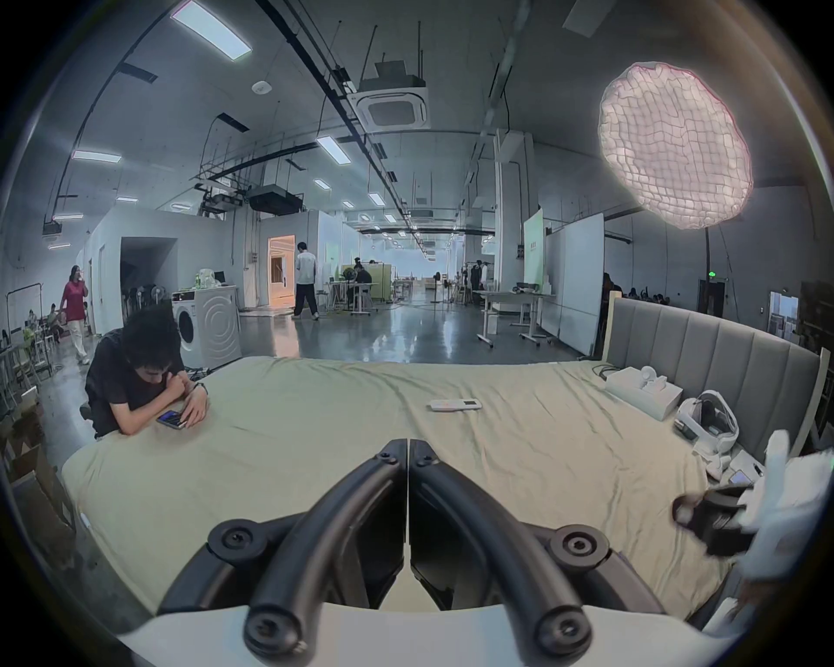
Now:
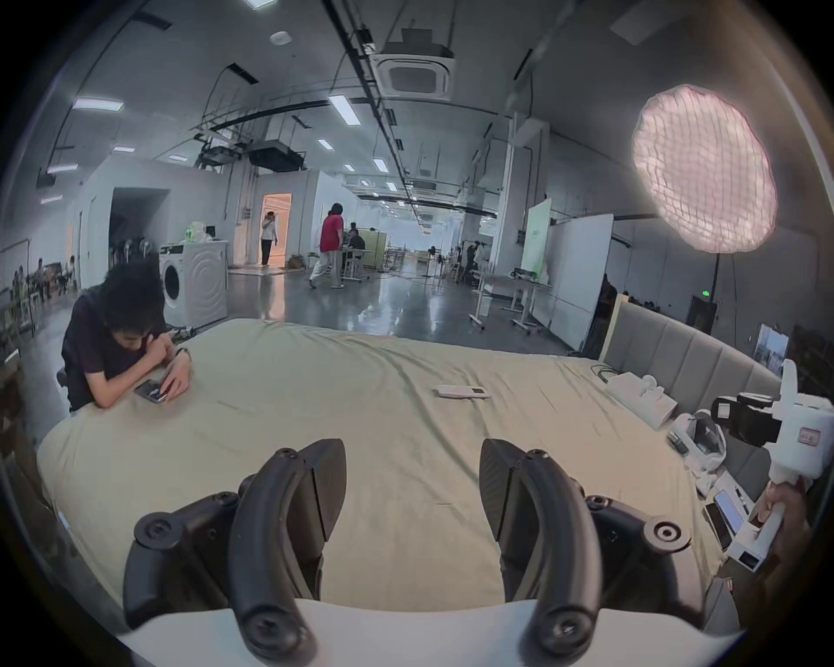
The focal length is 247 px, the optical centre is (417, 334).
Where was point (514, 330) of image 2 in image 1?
[523, 344]
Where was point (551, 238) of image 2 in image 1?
[548, 248]
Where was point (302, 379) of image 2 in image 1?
[308, 405]
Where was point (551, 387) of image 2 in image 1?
[546, 392]
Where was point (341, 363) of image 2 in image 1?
[345, 390]
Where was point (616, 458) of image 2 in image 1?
[610, 452]
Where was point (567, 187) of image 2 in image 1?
[560, 195]
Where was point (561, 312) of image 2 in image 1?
[568, 319]
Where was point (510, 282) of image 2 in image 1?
[514, 297]
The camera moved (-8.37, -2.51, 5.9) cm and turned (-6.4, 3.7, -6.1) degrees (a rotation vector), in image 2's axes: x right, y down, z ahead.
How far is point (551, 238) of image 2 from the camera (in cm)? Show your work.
Same point in image 1: (548, 248)
Lens distortion: too large to triangulate
Estimated depth ≈ 364.8 cm
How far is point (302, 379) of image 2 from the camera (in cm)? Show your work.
Same point in image 1: (308, 405)
Lens distortion: too large to triangulate
Estimated depth ≈ 72.9 cm
